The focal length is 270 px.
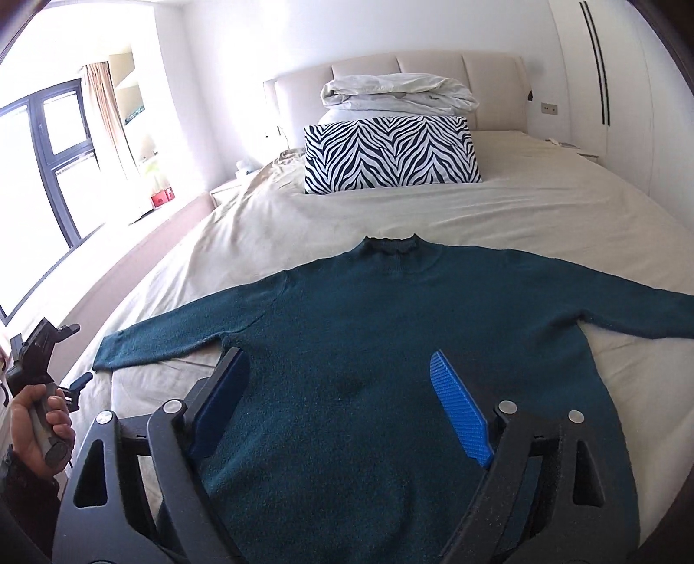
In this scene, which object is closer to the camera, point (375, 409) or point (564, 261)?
point (375, 409)

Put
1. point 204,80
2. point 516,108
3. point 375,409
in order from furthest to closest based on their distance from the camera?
point 204,80 → point 516,108 → point 375,409

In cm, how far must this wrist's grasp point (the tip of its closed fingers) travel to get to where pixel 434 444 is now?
16.3

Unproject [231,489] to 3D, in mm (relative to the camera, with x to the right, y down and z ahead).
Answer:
(-108, 212, 189)

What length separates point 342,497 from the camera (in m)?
0.178

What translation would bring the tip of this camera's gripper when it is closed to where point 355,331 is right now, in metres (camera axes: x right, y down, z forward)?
(0.019, 0.034, 0.217)

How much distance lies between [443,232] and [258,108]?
1986mm

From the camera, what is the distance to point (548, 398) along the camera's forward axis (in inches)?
7.56

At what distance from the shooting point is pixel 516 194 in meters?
0.583

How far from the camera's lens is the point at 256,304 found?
1.424 feet

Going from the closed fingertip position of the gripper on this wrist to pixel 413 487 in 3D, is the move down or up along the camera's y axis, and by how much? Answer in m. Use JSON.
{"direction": "down", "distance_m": 0.144}

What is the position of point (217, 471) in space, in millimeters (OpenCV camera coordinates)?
(-130, 206, 208)

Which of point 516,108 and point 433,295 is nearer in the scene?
point 433,295

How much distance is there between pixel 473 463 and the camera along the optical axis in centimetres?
17.3

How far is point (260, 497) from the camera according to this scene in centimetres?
18.3

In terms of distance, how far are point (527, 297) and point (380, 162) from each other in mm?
654

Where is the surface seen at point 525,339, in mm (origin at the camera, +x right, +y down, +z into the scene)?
(221, 73, 259)

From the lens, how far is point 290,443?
0.232m

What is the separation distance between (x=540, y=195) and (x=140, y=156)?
9.358 ft

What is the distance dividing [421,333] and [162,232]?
1719mm

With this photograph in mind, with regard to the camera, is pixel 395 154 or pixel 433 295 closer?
pixel 433 295

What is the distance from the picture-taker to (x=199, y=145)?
71.03 inches

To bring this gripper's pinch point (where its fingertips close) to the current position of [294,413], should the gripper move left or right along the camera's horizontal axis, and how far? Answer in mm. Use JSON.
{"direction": "left", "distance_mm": 50}

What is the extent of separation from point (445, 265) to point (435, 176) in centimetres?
47.5

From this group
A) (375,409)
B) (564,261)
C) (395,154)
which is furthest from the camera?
(395,154)

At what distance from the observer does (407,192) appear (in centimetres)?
72.0

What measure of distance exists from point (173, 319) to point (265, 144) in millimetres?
1935
